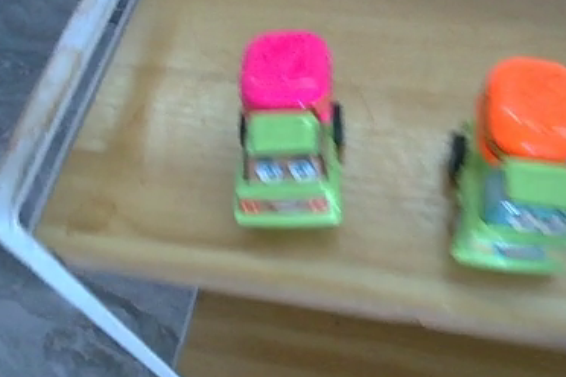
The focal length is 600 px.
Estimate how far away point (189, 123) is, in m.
0.20
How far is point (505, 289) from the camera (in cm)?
16.0
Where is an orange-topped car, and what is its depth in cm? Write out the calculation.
Position in the image: (511, 157)
Endpoints: (498, 270), (534, 59)
Span in the image = √((534 - 498)² + (270 - 59)²) = 214 px
Physical span ≈ 5.6 cm
Distance = focal length × physical span / span in the image = 600 × 5.6 / 214 = 15.7 cm
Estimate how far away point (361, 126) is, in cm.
19.0
